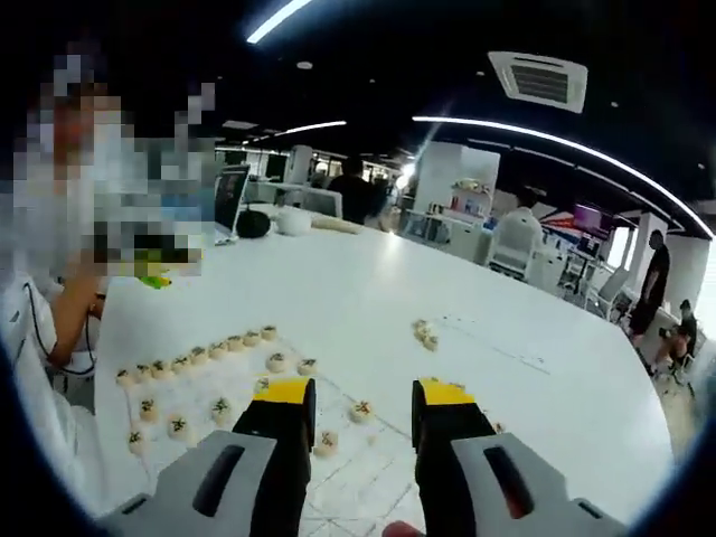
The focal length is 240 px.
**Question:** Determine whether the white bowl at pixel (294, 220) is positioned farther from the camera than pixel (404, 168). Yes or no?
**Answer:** No.

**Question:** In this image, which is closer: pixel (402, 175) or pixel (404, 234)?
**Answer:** Pixel (404, 234).

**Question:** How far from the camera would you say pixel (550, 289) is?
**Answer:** ~2.2 m.

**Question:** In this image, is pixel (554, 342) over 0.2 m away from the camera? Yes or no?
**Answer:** Yes.

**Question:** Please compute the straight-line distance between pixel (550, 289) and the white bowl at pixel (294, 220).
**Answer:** ~2.9 m.

